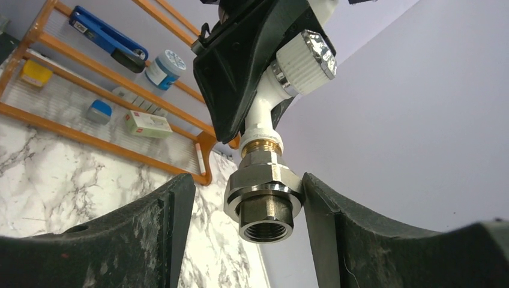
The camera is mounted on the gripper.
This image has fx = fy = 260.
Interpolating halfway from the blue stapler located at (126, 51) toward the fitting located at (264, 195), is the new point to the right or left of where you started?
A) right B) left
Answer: A)
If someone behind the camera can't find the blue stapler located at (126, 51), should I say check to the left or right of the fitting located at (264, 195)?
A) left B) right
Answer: A)
